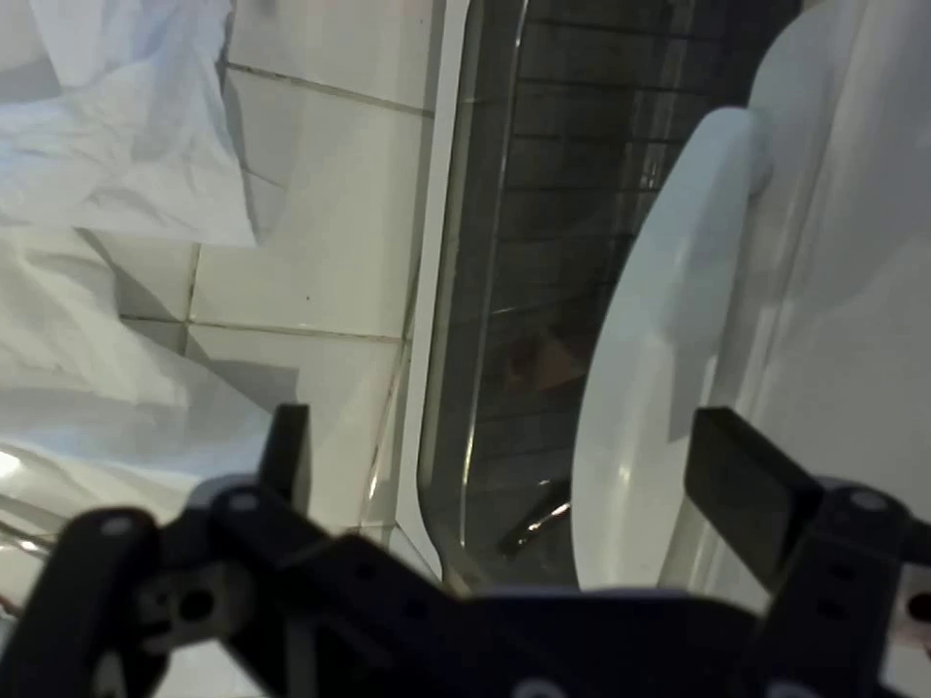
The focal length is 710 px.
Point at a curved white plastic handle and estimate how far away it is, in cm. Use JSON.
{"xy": [646, 391], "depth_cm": 15.8}
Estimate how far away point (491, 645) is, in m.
0.08
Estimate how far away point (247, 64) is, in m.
0.29
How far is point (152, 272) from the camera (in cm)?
31.0
